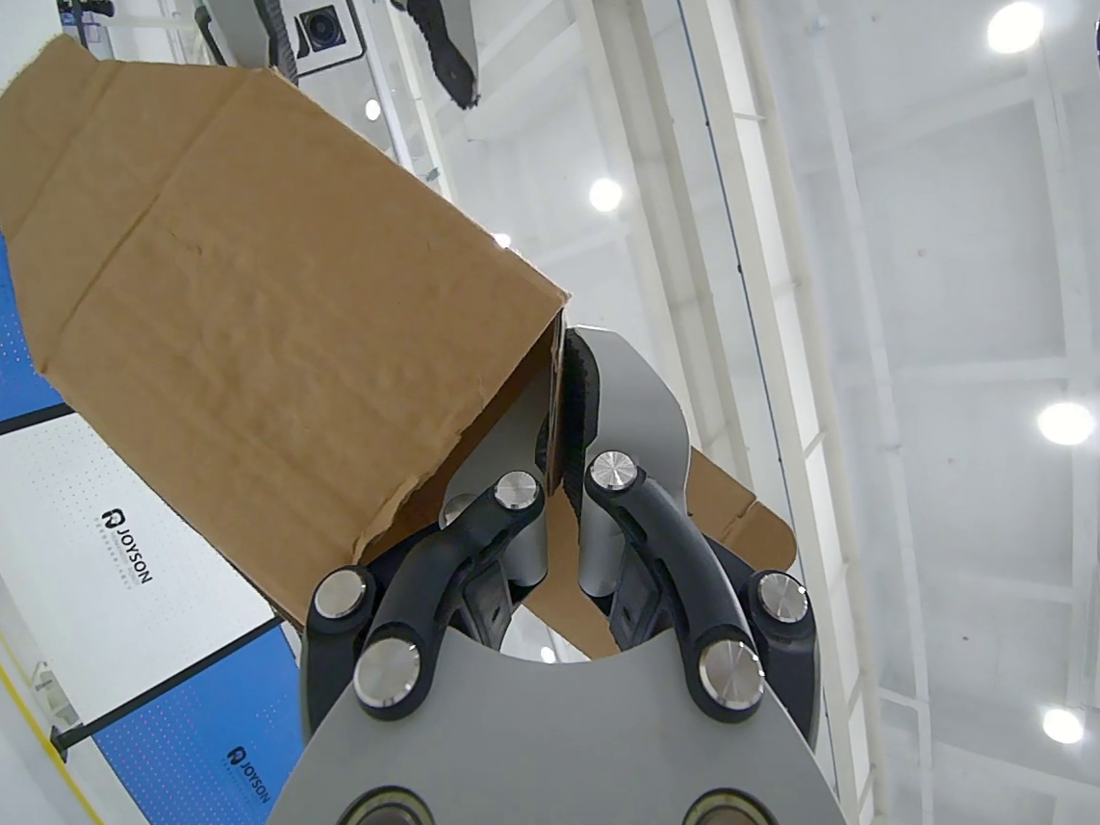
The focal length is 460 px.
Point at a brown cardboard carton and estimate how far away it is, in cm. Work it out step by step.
Position in the image: (285, 330)
Endpoints: (110, 446), (352, 133)
Apparent size = √((352 − 110)² + (446 − 133)²) = 396 px
Actual size ≈ 8.7 cm
Distance from the camera = focal length × actual size ÷ apparent size = 460 × 8.7 ÷ 396 = 10.1 cm
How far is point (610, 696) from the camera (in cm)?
5.6
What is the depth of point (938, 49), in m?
2.767
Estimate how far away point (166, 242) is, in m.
0.106
